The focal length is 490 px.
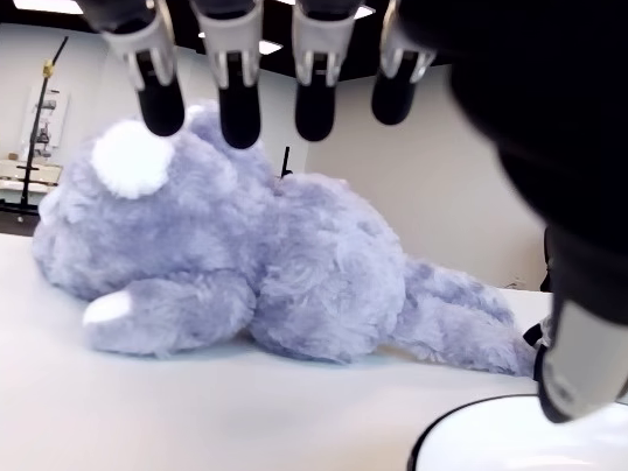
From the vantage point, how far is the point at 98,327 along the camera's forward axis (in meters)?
0.140

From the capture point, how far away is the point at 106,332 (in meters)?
0.140

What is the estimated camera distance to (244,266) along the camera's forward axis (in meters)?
0.169

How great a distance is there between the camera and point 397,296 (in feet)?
0.617

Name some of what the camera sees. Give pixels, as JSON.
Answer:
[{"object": "doll", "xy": [280, 266]}]

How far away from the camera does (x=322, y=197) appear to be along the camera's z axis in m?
0.184

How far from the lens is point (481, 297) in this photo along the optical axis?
0.234 m
